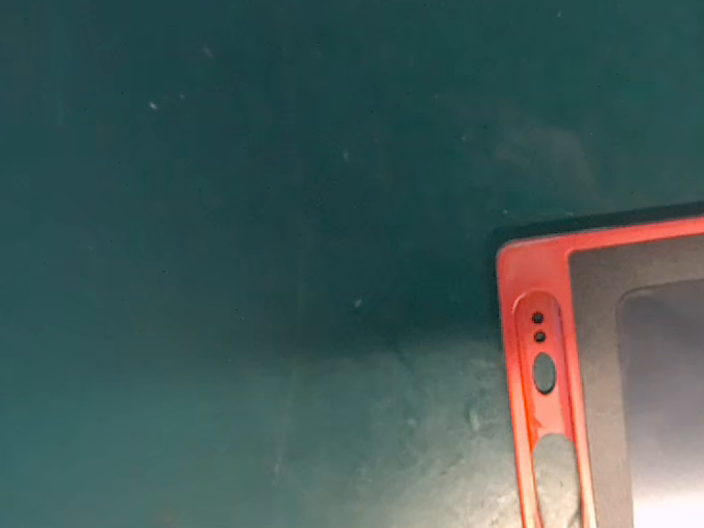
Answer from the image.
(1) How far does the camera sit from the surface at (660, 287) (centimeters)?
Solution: Around 13.8cm.
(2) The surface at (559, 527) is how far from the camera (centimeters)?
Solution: Close to 15.2cm.
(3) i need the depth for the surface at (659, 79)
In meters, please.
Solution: About 0.133m from the camera.
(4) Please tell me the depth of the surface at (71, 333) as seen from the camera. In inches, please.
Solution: About 6.7in from the camera.
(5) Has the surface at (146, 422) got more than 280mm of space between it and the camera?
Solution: No.
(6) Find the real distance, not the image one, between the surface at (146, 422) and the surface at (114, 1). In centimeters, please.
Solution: About 8.2cm, straight-line.
